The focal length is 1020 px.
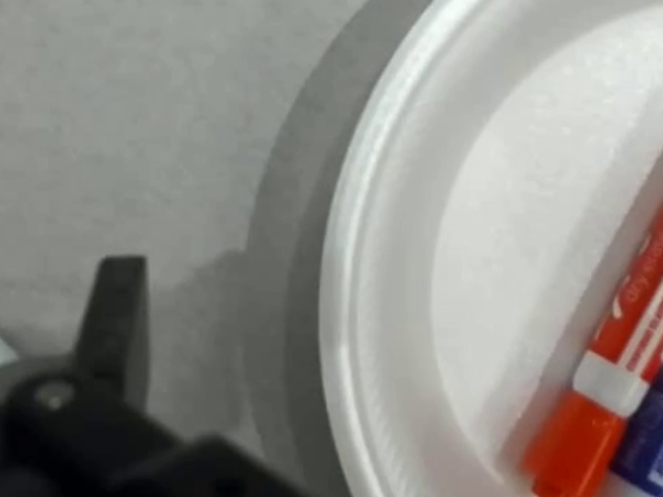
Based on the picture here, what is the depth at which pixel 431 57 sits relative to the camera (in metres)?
0.24

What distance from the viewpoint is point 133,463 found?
9.9 centimetres

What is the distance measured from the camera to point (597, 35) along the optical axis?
26.9 cm

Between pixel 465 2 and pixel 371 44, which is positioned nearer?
pixel 465 2

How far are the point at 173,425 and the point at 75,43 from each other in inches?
3.96

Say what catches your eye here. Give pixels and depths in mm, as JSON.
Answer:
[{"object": "round white plate", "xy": [361, 213], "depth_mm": 239}]

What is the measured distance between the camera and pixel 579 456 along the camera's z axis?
0.27 metres

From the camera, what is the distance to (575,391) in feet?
0.89

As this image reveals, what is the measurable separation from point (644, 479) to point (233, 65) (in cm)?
14.7

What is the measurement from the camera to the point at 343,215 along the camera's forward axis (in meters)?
0.24

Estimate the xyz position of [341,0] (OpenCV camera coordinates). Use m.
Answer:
(0.002, -0.063, 0.256)

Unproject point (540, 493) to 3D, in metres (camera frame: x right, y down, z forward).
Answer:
(0.052, 0.062, 0.272)

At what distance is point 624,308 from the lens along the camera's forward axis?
0.27m

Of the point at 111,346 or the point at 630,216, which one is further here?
the point at 630,216

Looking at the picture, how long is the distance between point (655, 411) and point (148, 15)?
0.16 metres

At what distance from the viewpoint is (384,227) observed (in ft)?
0.80

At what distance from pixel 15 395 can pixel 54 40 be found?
148 millimetres

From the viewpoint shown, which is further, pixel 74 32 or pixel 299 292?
pixel 299 292
